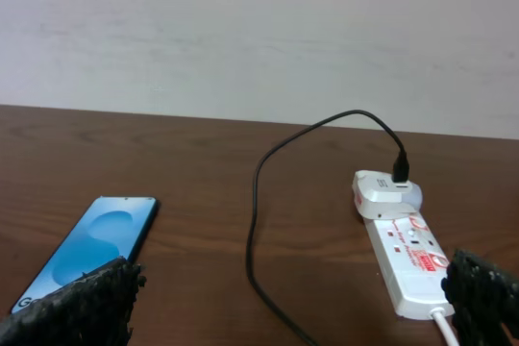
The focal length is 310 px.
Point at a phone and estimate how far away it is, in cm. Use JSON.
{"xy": [106, 236], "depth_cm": 31.7}
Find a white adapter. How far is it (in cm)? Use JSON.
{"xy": [413, 262], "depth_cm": 29.2}
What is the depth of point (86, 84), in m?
0.573
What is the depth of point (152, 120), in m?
0.581
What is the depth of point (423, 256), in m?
0.299
